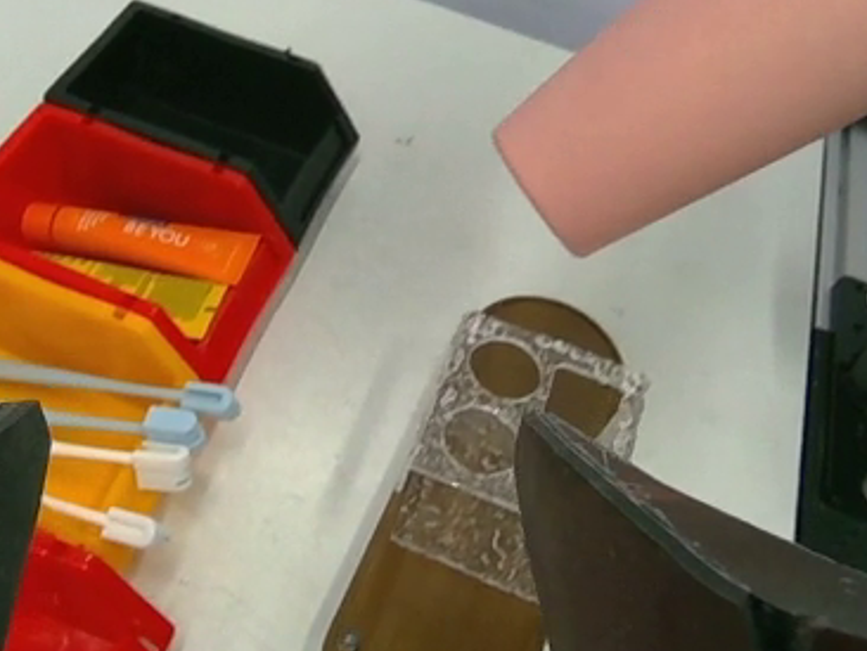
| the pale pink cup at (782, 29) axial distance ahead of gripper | 7.0in |
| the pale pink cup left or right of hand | right |
